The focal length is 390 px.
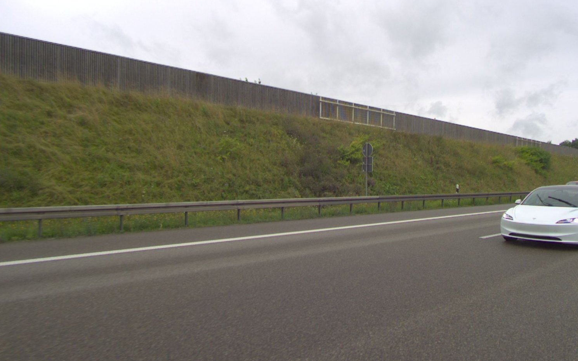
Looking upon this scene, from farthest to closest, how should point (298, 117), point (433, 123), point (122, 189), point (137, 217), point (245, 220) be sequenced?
point (433, 123) > point (298, 117) > point (122, 189) > point (245, 220) > point (137, 217)

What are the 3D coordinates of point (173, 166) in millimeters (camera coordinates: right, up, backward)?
(-5295, 602, -18078)

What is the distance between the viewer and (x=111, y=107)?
20.5 metres

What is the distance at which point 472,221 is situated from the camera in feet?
44.6

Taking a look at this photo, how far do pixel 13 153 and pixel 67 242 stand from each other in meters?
8.31

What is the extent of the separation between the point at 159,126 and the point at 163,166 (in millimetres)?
3647

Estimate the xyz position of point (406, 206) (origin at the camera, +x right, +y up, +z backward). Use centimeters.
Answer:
(630, -132, -2034)

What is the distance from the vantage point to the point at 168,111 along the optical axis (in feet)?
73.3

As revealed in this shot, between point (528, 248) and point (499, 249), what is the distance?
65cm

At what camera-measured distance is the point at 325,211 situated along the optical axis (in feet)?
57.2

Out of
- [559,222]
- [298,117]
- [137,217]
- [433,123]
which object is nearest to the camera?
[559,222]

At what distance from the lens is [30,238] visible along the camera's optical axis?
1027 centimetres

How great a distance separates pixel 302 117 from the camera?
96.9 feet

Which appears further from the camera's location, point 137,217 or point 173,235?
point 137,217

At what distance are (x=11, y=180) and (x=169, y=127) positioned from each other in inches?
331

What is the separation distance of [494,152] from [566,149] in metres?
40.7

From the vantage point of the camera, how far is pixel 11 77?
63.0ft

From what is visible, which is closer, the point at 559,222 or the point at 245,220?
the point at 559,222

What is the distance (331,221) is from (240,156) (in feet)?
30.5

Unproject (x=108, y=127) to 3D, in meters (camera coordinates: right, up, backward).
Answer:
(-8.53, 2.41, -18.73)

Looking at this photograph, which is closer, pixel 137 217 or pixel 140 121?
pixel 137 217

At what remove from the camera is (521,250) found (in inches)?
317

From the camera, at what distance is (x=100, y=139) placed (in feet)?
58.7
